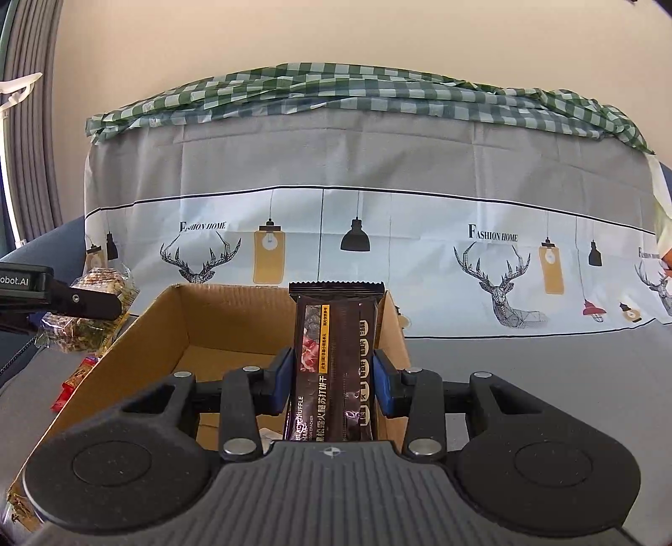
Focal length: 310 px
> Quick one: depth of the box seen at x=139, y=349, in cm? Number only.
29.3
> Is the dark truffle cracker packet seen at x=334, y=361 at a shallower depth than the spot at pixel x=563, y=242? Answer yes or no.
Yes
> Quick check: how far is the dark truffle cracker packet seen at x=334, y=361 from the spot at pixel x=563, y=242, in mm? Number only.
711
